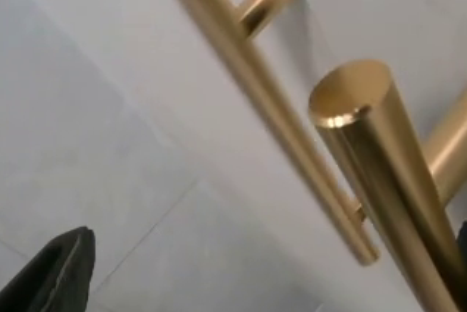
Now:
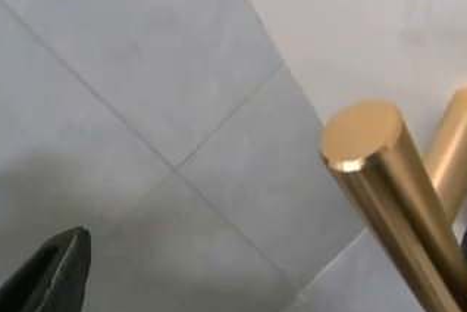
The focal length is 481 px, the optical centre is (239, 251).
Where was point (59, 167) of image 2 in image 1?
out of view
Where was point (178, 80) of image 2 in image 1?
[78, 213]
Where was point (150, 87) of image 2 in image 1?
[48, 223]
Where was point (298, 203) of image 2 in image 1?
out of view
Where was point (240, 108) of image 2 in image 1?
[149, 231]
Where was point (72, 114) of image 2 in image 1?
out of view
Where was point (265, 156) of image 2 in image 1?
[183, 273]
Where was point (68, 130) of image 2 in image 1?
out of view
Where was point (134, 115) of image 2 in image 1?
[33, 252]
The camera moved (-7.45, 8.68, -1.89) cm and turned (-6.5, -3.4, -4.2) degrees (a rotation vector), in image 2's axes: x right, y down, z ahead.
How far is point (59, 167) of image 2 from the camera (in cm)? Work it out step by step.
Same point in image 1: out of view, so can't triangulate
Depth by eye ~ 58.9 cm
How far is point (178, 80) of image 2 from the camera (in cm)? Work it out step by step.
Same point in image 1: (78, 213)
Lens distortion: small
With the camera's turn undone = (78, 213) rotated by (6.5, 3.4, 4.2) degrees = (112, 148)
Shift in y = 148 - 80 = 68 px
Pixels from centre = 148 - 251 = -103 px
Depth = (focal length * move down - pixels from centre * move ahead) / shift = (481 * 8.68 - (-103) * (-1.89)) / 68 = (4175.08 - 194.67) / 68 = 3980.41 / 68 = 58.5 cm
